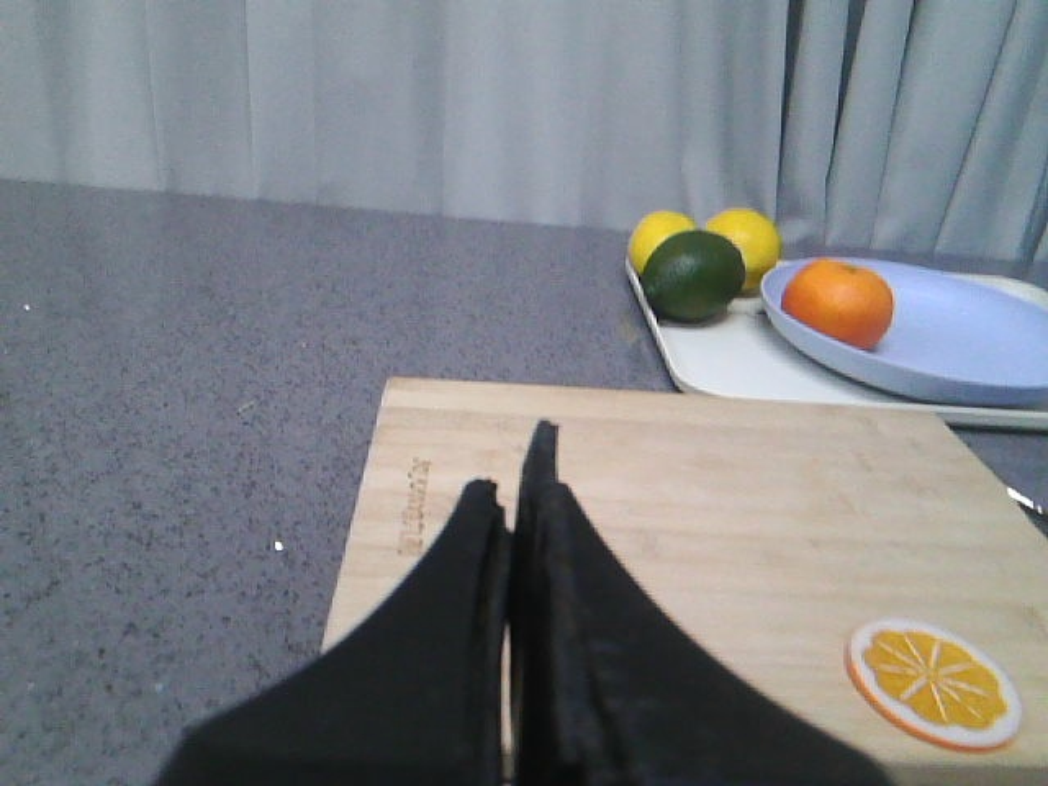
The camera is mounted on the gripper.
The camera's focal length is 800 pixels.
Q1. What would you say the width of the orange seen at [839, 298] is?
(1) 2.8 inches
(2) 1.3 inches
A1. 1

Q2. Judging from the image, how far is the cutting board seen at [780, 524] from the plate seen at [966, 344]?
(1) 27.2 inches
(2) 14.1 inches
A2. 2

